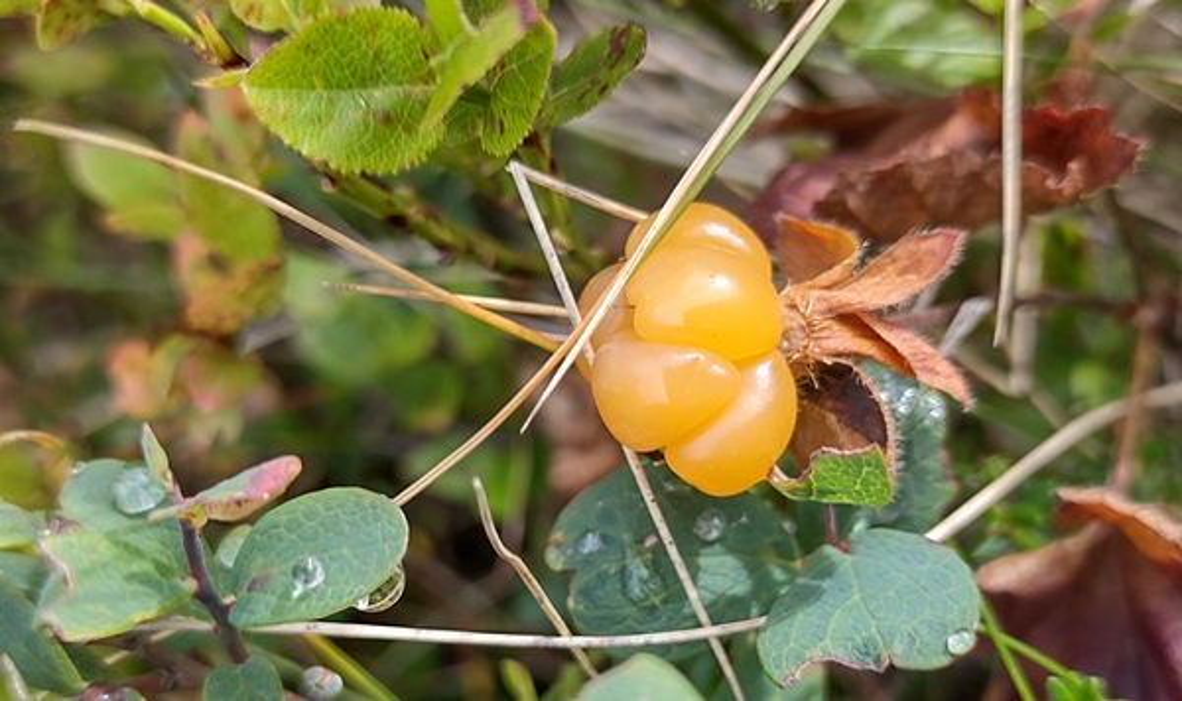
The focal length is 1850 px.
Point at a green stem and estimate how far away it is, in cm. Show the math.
Pixel: (432, 223)
Edge pixels: (329, 178), (540, 272)
Apparent span = sqrt((540 - 329)**2 + (272 - 178)**2) = 231 px
Real span ~ 1.6 cm
Depth = focal length * real span / apparent span = 1850 * 1.6 / 231 = 12.8 cm
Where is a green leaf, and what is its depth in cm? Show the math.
Pixel: (643, 568)
Edge pixels: (546, 556), (796, 556)
Apparent span = 796 - 546 = 250 px
Real span ~ 1.5 cm
Depth = focal length * real span / apparent span = 1850 * 1.5 / 250 = 11.1 cm
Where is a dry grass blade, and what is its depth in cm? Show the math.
Pixel: (290, 215)
Edge pixels: (18, 121), (546, 341)
Apparent span = sqrt((546 - 18)**2 + (341 - 121)**2) = 572 px
Real span ~ 3.6 cm
Depth = focal length * real span / apparent span = 1850 * 3.6 / 572 = 11.6 cm
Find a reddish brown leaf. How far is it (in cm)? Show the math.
Pixel: (946, 170)
Edge pixels: (757, 197), (1139, 142)
Apparent span = sqrt((1139 - 757)**2 + (197 - 142)**2) = 386 px
Real span ~ 2.6 cm
Depth = focal length * real span / apparent span = 1850 * 2.6 / 386 = 12.5 cm
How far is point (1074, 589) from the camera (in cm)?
12.1
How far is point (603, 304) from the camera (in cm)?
10.7
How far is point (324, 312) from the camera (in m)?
0.15
